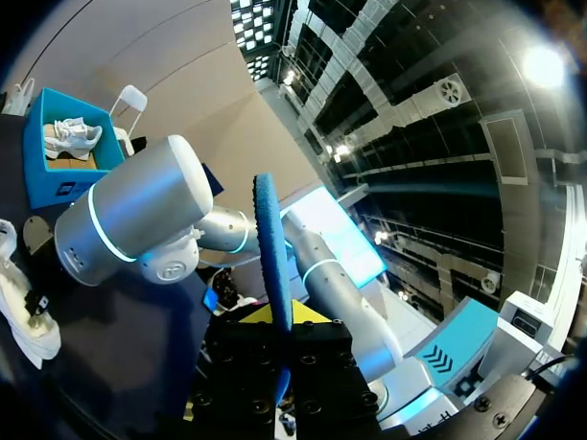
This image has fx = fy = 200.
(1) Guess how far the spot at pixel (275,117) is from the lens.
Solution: about 223 cm
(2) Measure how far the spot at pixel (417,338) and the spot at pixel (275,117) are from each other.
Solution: about 338 cm
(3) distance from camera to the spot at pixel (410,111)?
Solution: about 373 cm
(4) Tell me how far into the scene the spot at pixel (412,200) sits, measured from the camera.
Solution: about 555 cm
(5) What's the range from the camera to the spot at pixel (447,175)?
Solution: about 391 cm
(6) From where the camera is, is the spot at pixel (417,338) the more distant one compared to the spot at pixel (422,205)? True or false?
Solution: false
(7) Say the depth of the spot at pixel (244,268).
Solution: about 198 cm
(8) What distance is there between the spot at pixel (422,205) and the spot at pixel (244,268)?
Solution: about 554 cm
